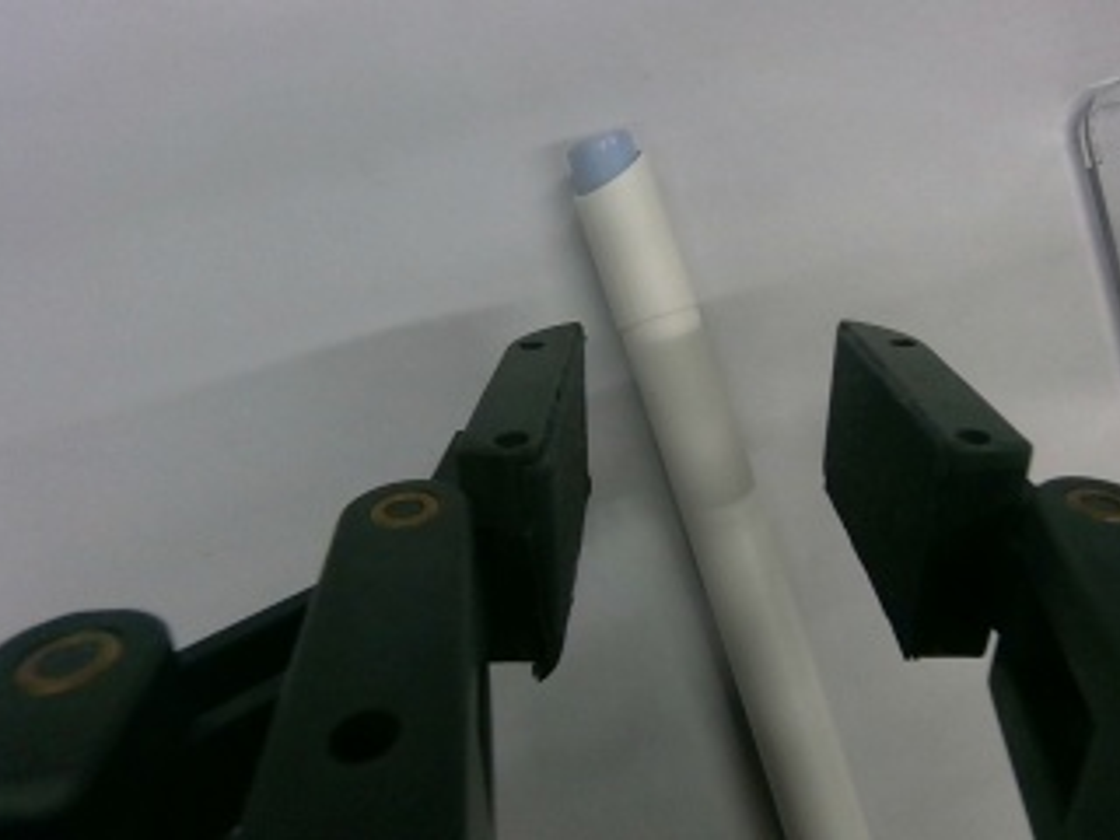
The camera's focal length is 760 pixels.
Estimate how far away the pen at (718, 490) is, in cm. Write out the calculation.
Real size ≈ 1.3 cm
Edge pixels: (676, 504), (752, 479)
Apparent size = √((752 − 676)² + (504 − 479)²) = 80 px
Depth = focal length × real size ÷ apparent size = 760 × 1.3 ÷ 80 = 12.3 cm
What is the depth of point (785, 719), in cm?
12.1
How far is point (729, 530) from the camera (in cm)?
11.9
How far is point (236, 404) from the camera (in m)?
0.116
